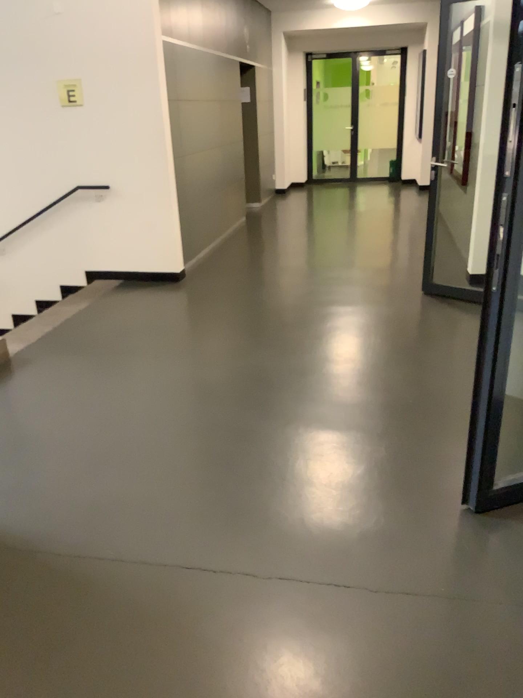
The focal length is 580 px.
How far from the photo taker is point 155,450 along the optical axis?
2.79 meters

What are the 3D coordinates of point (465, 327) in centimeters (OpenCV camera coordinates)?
(147, -10, 417)

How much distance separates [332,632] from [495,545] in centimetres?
72

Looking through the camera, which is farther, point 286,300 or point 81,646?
point 286,300

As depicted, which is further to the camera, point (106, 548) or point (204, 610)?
point (106, 548)

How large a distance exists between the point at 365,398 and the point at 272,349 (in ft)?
2.97

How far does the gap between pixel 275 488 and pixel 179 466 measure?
47 centimetres

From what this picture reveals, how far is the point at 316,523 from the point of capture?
223 cm

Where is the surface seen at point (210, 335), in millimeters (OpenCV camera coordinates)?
(-366, -43, 4211)

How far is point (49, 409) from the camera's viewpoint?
3.23 meters

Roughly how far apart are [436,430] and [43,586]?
6.13 feet

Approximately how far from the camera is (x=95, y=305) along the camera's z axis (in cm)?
495

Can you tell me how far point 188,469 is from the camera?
2.62 m

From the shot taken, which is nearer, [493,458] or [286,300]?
[493,458]

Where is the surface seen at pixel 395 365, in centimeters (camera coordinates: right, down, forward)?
(83, 15, 360)

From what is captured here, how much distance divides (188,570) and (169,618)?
0.21 metres

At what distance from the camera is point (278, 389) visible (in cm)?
334

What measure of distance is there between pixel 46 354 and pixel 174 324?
0.96m

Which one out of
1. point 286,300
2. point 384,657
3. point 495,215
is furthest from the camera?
point 286,300

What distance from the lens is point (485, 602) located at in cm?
185

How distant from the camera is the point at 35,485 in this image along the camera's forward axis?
8.32ft

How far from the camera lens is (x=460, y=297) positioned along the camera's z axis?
4688 millimetres

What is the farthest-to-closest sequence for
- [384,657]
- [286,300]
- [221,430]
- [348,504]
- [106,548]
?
[286,300]
[221,430]
[348,504]
[106,548]
[384,657]
